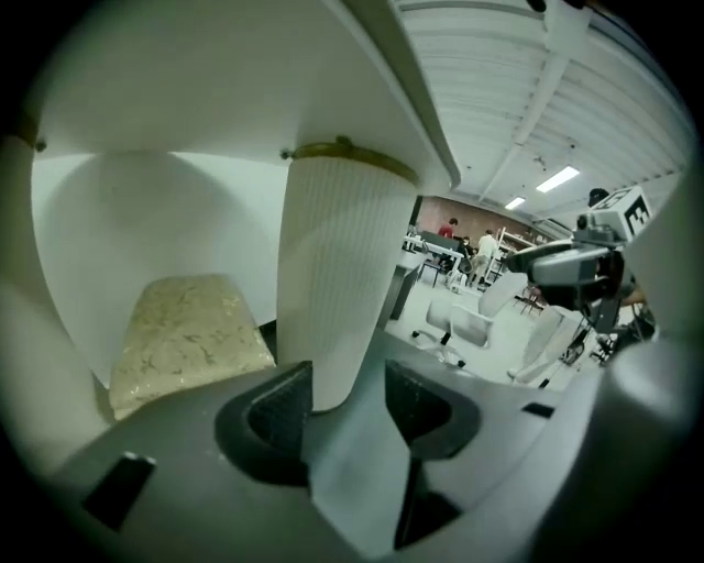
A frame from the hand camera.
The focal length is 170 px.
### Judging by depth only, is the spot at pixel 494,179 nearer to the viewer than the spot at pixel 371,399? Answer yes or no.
No

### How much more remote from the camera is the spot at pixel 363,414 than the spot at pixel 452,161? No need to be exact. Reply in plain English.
Subtracting the depth of the spot at pixel 452,161 from that of the spot at pixel 363,414 gives 0.33 metres.

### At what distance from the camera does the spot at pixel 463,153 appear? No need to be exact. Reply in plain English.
The distance from the camera to the spot at pixel 463,153 is 2.58 metres.

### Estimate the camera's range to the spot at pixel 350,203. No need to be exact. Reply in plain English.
The z-distance from the camera to the spot at pixel 350,203 is 0.24 metres.

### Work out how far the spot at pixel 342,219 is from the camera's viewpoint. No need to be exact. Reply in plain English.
From the viewpoint of this photo, the spot at pixel 342,219 is 0.25 metres away.

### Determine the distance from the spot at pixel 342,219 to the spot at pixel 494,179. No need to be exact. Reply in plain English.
A straight line from the spot at pixel 342,219 to the spot at pixel 494,179 would be 4.79 metres long.

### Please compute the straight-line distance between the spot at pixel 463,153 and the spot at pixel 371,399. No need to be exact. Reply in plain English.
The spot at pixel 463,153 and the spot at pixel 371,399 are 4.37 metres apart.

